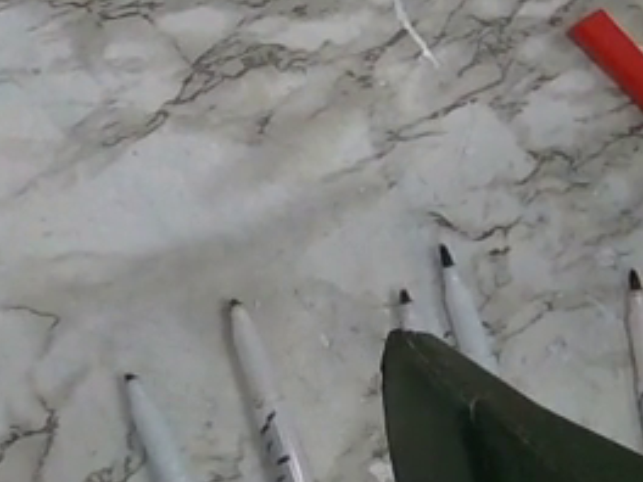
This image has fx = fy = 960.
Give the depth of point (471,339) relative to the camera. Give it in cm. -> 29.7 centimeters
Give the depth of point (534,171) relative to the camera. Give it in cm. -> 31.3 centimeters
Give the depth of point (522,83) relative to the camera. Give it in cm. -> 31.3 centimeters
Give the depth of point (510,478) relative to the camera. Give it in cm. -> 9.6 centimeters
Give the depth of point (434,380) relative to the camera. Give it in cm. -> 12.3 centimeters
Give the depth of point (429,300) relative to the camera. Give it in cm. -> 29.9 centimeters
